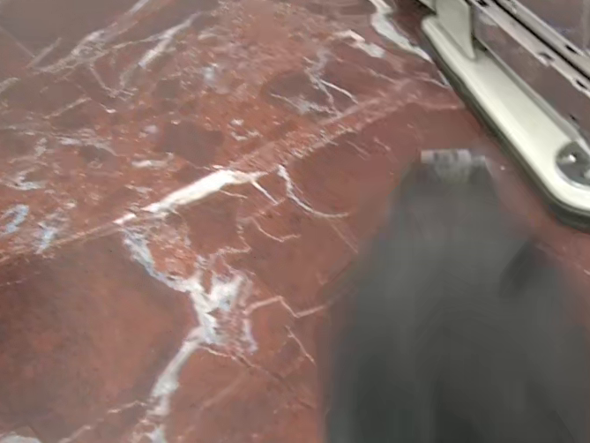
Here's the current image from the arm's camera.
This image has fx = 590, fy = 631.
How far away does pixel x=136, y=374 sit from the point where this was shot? 18.8 cm.
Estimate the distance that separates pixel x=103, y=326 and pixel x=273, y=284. Around 5.3 cm, point to point.
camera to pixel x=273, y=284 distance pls Pixel x=273, y=284 sits about 20.1 cm away.
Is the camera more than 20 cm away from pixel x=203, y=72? Yep.
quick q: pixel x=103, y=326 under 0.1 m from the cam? Nope.
